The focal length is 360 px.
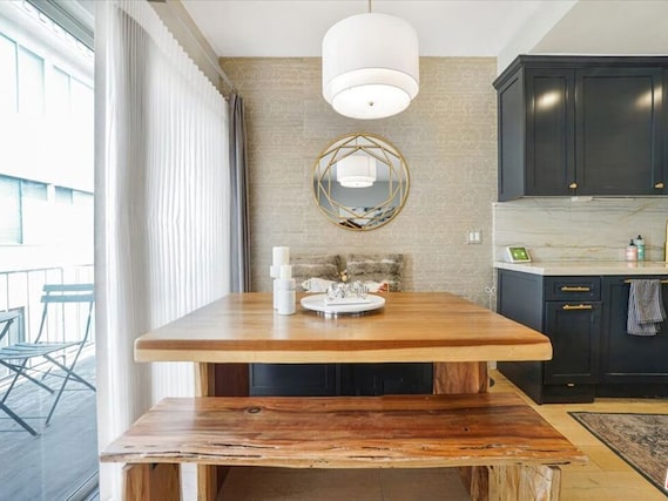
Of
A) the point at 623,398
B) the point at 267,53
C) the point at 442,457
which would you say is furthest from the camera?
the point at 267,53

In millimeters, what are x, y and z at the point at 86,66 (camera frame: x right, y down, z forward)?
(-1111, -829, 1662)

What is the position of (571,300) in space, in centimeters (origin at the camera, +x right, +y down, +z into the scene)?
(171, 36, 254)

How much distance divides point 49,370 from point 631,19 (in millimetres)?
3755

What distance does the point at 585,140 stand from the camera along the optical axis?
2.78 meters

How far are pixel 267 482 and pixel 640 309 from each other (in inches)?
105

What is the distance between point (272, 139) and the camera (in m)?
3.34

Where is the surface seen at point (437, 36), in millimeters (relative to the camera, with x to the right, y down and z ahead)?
(862, -1777, 2969)

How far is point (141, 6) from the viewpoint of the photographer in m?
1.79

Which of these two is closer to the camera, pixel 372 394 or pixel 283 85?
pixel 372 394

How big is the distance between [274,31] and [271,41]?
0.52ft

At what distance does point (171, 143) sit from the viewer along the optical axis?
2.14 m

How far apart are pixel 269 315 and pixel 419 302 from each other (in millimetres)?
772

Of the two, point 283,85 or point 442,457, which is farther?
point 283,85

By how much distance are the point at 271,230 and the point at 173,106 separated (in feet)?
4.65

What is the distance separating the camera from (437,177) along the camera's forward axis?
10.8 feet

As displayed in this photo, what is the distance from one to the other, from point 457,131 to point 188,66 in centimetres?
227

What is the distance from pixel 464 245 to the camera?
3308mm

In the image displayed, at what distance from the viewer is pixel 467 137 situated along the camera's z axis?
3284mm

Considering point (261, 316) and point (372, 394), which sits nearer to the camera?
point (261, 316)

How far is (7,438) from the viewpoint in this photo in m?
1.28

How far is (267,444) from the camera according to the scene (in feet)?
3.75

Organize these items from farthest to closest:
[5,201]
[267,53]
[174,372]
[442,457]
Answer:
[267,53], [174,372], [5,201], [442,457]
